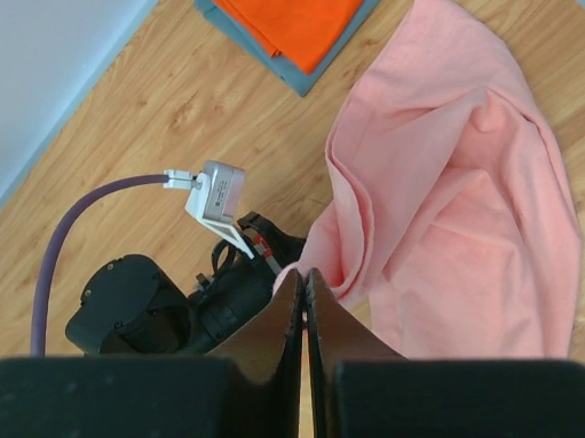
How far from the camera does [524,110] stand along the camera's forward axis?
0.337 metres

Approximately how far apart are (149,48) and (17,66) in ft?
0.562

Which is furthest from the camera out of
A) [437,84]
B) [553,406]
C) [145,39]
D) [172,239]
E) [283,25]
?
[145,39]

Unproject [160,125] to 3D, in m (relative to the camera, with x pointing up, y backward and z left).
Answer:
(0.118, -0.564, 0.165)

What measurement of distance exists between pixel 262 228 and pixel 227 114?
0.214 meters

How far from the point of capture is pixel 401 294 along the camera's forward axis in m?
0.392

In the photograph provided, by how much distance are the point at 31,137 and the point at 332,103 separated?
0.493 m

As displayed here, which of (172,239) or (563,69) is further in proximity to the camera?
(172,239)

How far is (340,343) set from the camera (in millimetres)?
87

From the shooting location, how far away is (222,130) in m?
0.516

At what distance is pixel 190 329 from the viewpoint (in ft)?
1.044

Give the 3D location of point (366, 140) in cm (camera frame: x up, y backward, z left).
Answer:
(7.3, -41.0, -6.9)

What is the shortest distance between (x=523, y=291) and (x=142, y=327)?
0.274m

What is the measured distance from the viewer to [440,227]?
1.198 feet

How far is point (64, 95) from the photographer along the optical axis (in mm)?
648

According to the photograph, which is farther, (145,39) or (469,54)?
(145,39)

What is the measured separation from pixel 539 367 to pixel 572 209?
0.362 meters

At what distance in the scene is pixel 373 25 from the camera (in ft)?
1.411

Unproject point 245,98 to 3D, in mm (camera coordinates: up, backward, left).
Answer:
(135, -501, 52)

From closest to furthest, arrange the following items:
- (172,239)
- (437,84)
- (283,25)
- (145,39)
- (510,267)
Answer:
(510,267) → (437,84) → (283,25) → (172,239) → (145,39)

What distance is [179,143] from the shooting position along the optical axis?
0.547 m

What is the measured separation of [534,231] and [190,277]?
366 millimetres

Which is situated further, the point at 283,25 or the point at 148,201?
the point at 148,201
